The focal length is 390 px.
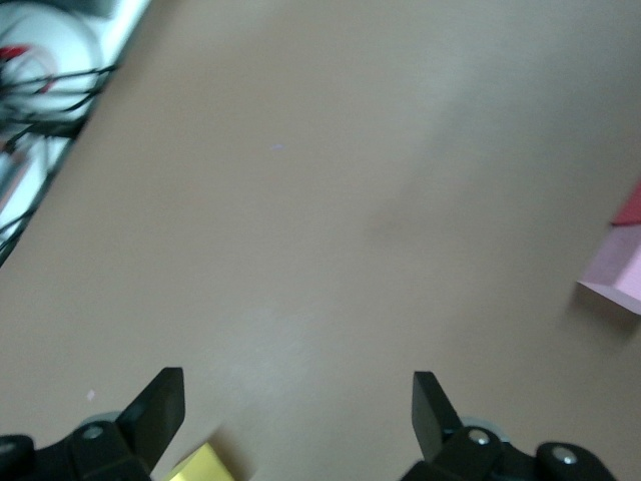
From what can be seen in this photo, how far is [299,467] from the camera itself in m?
0.414

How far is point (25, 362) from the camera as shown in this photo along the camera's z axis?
1.531 feet

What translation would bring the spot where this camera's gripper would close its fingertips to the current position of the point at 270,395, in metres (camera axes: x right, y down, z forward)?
(-0.047, 0.100, 0.253)

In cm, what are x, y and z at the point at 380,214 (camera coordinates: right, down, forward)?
(5.7, -3.0, 39.4)

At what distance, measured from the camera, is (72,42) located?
0.441 m

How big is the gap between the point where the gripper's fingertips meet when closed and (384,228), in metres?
0.253

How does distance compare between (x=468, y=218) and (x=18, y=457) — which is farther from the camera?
(x=468, y=218)

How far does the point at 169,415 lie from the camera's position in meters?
0.136

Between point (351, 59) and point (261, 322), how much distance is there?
0.289 metres

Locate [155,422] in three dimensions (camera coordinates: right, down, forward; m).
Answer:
(-0.055, 0.058, 0.125)

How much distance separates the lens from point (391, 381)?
0.396m

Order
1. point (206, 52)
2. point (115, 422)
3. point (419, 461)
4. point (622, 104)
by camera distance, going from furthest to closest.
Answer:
point (206, 52) > point (622, 104) > point (115, 422) > point (419, 461)

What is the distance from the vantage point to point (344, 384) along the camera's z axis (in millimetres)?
404

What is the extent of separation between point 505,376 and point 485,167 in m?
0.205

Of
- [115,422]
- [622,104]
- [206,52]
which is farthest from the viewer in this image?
[206,52]

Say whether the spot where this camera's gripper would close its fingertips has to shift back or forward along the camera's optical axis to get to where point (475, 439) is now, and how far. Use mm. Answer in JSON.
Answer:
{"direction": "back", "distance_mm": 60}

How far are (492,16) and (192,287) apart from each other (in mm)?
412

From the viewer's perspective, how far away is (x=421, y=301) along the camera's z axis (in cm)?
39.0

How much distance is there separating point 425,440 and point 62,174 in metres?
0.493

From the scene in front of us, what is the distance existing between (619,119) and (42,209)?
62.3 cm

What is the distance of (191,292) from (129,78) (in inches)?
9.92

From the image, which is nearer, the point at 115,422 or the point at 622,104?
the point at 115,422

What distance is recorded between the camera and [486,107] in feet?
1.232

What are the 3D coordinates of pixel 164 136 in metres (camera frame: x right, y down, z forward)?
(-0.177, -0.121, 0.431)

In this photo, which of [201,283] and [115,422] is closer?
[115,422]

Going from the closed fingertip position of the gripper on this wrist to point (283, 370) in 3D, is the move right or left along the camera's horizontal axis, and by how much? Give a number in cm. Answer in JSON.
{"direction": "left", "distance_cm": 3.2}

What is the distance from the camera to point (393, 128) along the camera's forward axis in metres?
0.390
